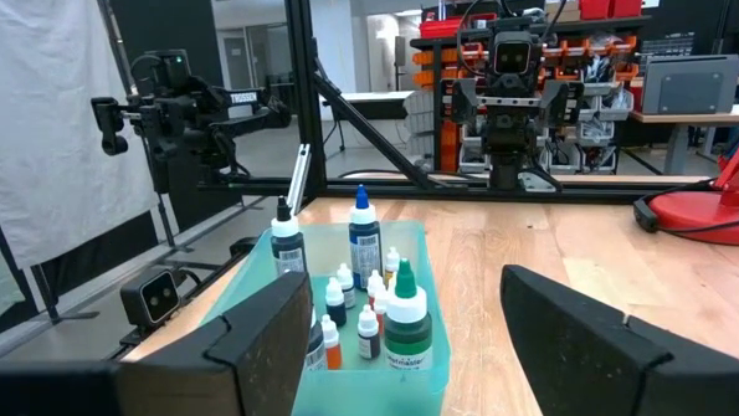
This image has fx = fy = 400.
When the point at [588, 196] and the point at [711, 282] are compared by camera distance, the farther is the point at [588, 196].
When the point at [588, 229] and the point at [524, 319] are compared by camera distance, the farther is the point at [588, 229].
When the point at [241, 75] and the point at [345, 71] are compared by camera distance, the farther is the point at [345, 71].
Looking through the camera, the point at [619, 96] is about 2.019 meters away.
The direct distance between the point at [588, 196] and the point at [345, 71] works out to 4.004 meters.
